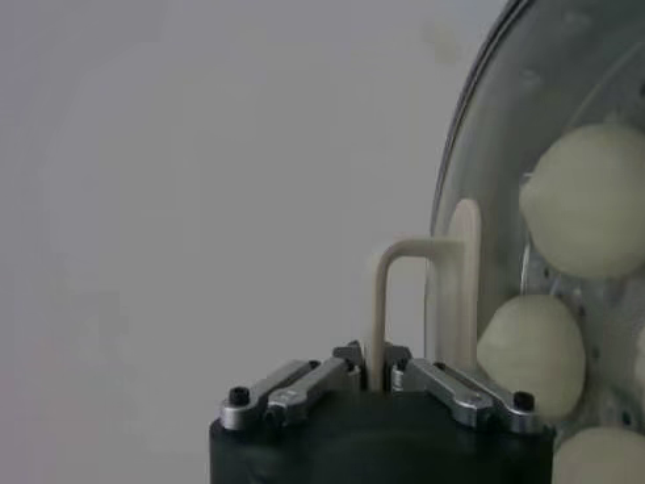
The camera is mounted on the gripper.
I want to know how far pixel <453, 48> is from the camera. about 21.0in
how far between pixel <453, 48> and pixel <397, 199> about 8.2in
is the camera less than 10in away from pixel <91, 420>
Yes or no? no
